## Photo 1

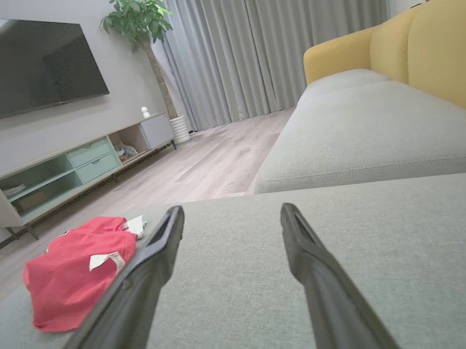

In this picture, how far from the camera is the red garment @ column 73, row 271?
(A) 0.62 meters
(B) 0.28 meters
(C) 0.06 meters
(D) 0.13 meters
(B)
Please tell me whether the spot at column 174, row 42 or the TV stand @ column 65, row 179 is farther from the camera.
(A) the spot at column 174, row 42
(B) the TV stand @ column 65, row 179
(A)
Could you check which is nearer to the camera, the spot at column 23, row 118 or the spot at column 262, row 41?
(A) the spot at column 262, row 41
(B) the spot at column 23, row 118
(B)
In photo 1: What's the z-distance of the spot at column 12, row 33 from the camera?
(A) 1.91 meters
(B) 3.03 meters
(A)
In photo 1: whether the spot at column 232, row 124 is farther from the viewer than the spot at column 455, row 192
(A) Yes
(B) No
(A)
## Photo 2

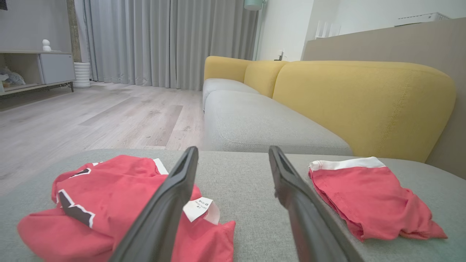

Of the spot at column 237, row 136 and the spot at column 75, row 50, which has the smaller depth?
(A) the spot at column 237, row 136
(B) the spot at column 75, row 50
(A)
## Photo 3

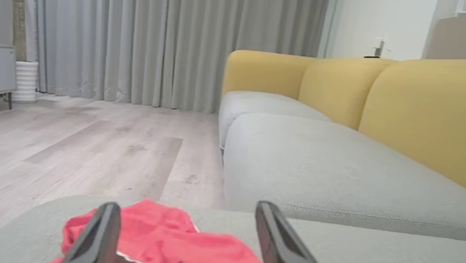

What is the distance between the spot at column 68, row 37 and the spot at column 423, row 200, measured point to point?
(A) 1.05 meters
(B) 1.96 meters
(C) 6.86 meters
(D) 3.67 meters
(D)
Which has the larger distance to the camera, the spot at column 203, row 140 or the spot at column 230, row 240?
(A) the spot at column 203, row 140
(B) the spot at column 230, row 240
(A)
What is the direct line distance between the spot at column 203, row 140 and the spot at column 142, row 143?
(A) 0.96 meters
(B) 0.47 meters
(B)
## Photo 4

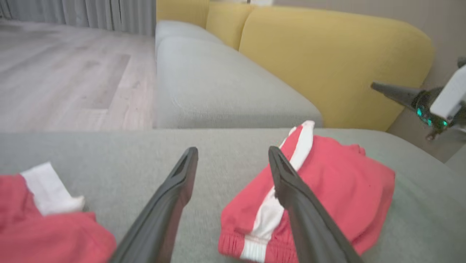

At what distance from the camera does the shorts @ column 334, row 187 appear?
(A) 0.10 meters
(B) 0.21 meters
(B)
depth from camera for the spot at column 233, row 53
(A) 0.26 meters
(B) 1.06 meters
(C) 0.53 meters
(B)
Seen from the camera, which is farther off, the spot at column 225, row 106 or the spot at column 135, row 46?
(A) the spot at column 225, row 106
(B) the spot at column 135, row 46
(B)
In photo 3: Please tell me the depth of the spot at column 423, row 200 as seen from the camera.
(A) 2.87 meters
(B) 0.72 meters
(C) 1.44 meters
(B)
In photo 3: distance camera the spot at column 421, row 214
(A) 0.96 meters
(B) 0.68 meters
(B)
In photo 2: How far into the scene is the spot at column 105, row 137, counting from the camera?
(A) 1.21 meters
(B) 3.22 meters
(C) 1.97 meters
(A)
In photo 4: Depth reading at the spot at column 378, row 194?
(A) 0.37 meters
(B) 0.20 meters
(B)
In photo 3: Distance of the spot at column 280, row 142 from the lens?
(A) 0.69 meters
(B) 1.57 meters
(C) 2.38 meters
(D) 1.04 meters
(D)
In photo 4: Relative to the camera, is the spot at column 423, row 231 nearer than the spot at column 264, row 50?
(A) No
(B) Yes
(B)
